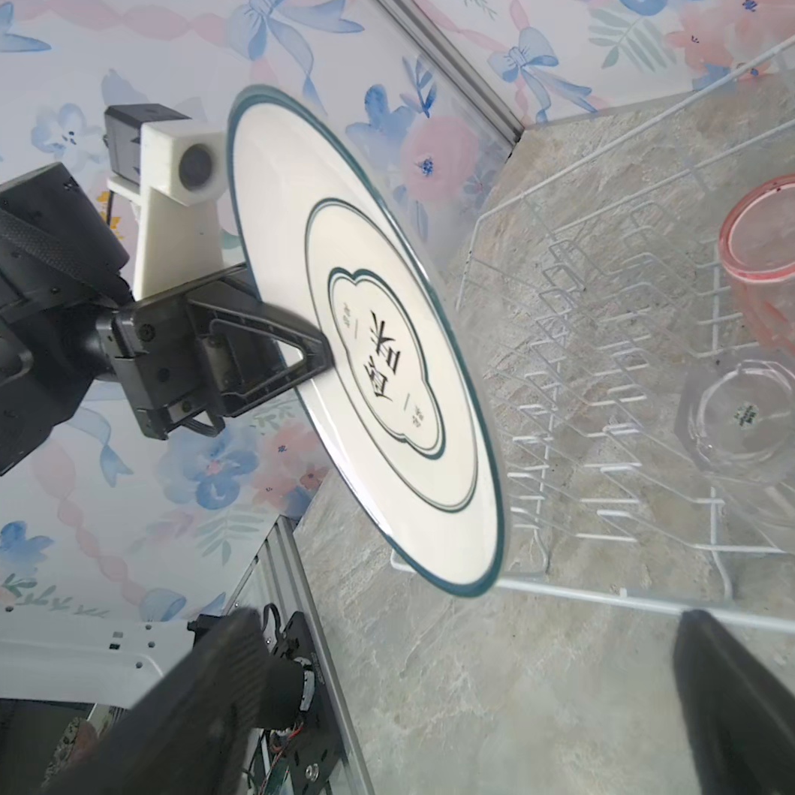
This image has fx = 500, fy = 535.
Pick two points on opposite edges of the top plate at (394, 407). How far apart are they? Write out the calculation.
Actual size: about 17.5 cm
Edge pixels: (266, 88), (469, 595)
Apparent size = sqrt((469 - 266)^2 + (595 - 88)^2) = 546 px
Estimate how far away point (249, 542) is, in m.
0.830
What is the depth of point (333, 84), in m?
0.737
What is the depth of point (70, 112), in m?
0.599
